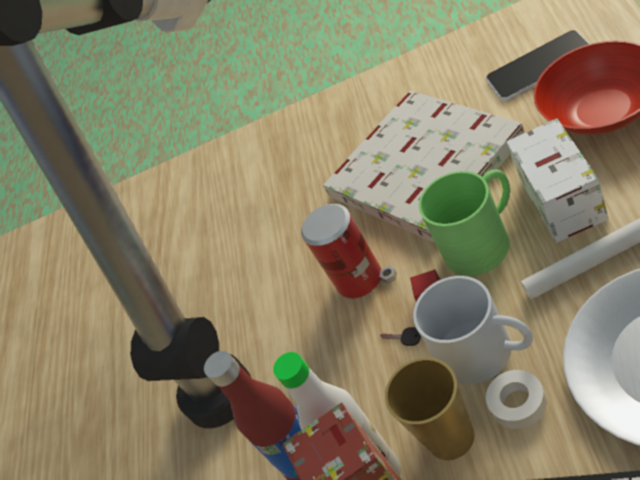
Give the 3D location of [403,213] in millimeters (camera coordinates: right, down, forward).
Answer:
(112, -35, 1167)

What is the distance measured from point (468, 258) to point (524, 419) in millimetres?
223

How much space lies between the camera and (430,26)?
3074 millimetres

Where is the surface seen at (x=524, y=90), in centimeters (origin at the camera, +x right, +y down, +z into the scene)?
(29.4, -21.5, 125.4)

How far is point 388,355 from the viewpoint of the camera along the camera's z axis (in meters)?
1.062

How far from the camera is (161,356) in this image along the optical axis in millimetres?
1017

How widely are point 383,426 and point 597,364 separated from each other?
248 mm

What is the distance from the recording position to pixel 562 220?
3.413 feet

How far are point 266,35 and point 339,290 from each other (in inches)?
99.35

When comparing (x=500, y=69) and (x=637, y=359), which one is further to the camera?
(x=500, y=69)

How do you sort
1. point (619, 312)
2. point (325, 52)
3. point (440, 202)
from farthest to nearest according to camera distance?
point (325, 52), point (440, 202), point (619, 312)

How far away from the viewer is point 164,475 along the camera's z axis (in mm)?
1085

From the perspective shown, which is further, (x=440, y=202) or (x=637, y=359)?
(x=440, y=202)

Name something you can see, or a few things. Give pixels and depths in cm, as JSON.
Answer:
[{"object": "box", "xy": [558, 180], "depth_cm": 102.7}, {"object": "mug", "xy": [459, 317], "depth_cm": 103.4}]

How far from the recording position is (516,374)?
95.1cm

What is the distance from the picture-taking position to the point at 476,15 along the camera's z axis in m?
3.006

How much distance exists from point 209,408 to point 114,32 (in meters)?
3.306

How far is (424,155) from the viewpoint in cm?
122.2
